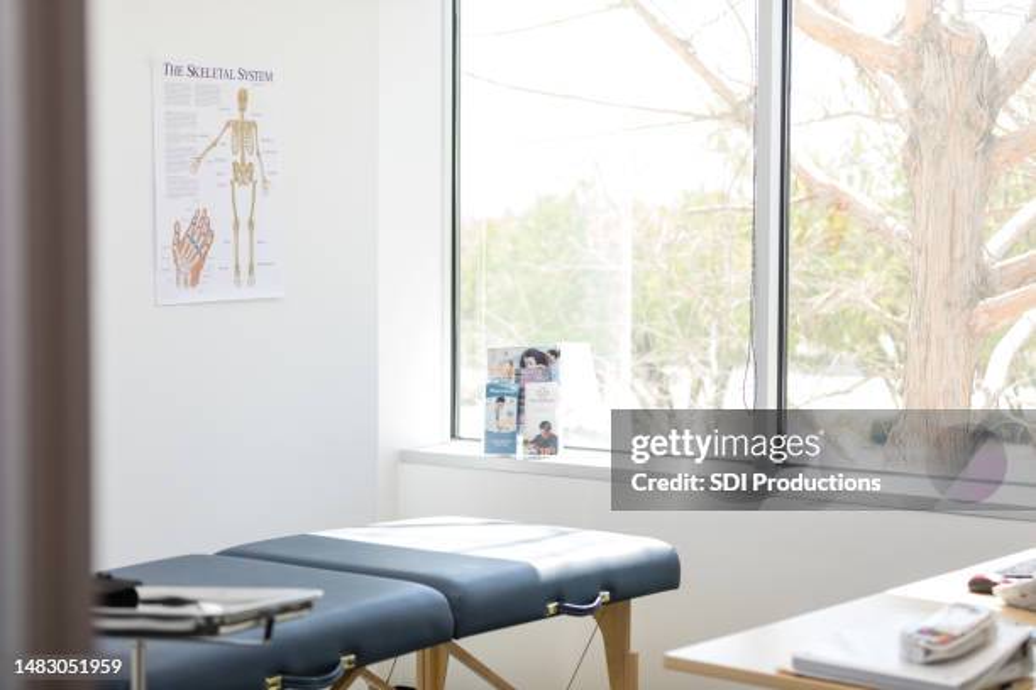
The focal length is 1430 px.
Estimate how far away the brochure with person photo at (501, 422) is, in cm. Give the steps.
Endpoints: (502, 381), (500, 455)
True span ≈ 21.5 cm
Span in the image = √((502 − 500)² + (455 − 381)²) = 74 px
Distance from the camera = focal length × true span ÷ span in the image = 1430 × 21.5 ÷ 74 = 415.5 cm
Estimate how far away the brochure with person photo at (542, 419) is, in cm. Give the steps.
Endpoints: (538, 381), (540, 457)
True span ≈ 21.6 cm
Span in the image = √((540 − 538)² + (457 − 381)²) = 76 px
Distance from the camera = focal length × true span ÷ span in the image = 1430 × 21.6 ÷ 76 = 406.4 cm
